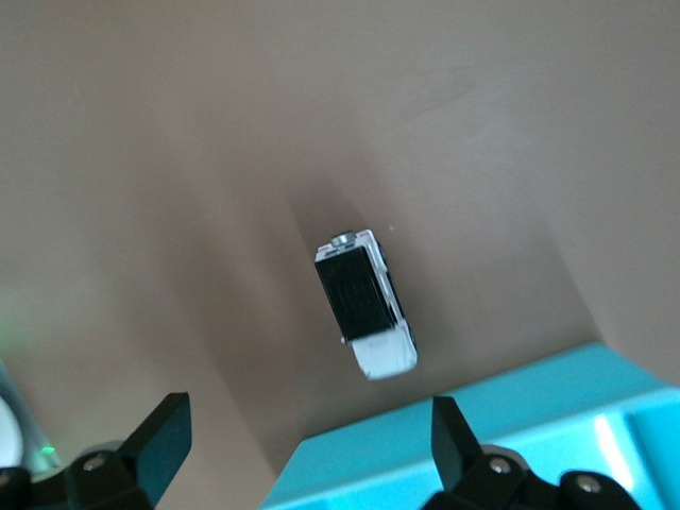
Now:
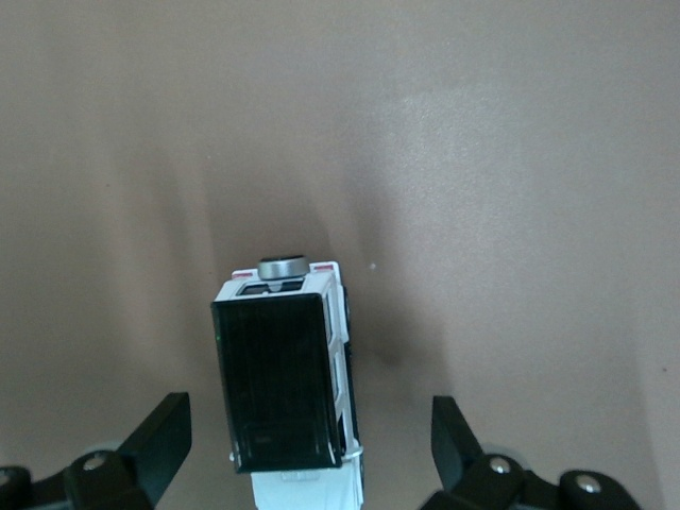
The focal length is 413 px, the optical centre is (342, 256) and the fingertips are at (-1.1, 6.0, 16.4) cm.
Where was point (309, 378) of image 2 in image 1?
[368, 287]
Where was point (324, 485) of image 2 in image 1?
[391, 343]
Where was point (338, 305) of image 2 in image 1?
[375, 250]
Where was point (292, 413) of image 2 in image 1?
[364, 307]
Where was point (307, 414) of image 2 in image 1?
[372, 305]
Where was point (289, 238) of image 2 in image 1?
[342, 223]
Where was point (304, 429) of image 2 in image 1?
[372, 313]
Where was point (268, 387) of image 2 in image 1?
[351, 293]
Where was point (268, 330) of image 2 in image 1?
[344, 267]
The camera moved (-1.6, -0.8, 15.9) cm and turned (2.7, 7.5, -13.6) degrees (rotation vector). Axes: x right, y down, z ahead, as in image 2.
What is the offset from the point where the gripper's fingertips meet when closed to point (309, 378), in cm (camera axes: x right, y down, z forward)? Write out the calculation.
In image 1: (368, 287)
Lens distortion: small
Without the rotation = (368, 287) rotated by (-2.7, -7.5, 13.6) degrees = (304, 305)
Parallax in y = 305 - 378 = -73 px
Pixels from centre = 305 - 256 = 49 px
Depth = (focal length * move down - pixels from centre * move ahead) / parallax = (413 * (-0.8) - 49 * 15.9) / (-73) = (-330.4 - 779.1) / (-73) = -1109.5 / (-73) = 15.2 cm
Right of the camera = (x - centre x) * depth / focal length = (309 - 342) * 15.2 / 413 = -1.2 cm
Down from the camera = (y - centre y) * depth / focal length = (378 - 256) * 15.2 / 413 = 4.5 cm
From the fingertips = (right, down, depth) - fingertips = (-1.2, 4.5, 15.2) - (-1.1, 6.0, 16.4) = (-0.1, -1.5, -1.2) cm
Between the fingers? maybe
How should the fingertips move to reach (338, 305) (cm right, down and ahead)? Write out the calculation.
In image 1: (375, 250)
Lens distortion: small
Without the rotation = (375, 250) rotated by (-2.7, -7.5, 13.6) degrees = (320, 271)
Parallax in y = 271 - 305 = -34 px
Pixels from centre = 271 - 256 = 15 px
Depth = (focal length * move down - pixels from centre * move ahead) / parallax = (413 * (-0.8) - 15 * 15.9) / (-34) = (-330.4 - 238.5) / (-34) = -568.9 / (-34) = 16.7 cm
Right of the camera = (x - centre x) * depth / focal length = (338 - 342) * 16.7 / 413 = -0.2 cm
Down from the camera = (y - centre y) * depth / focal length = (305 - 256) * 16.7 / 413 = 2.0 cm
From the fingertips = (right, down, depth) - fingertips = (-0.2, 2.0, 16.7) - (-1.1, 6.0, 16.4) = (0.9, -4.0, 0.3) cm
Between the fingers? no
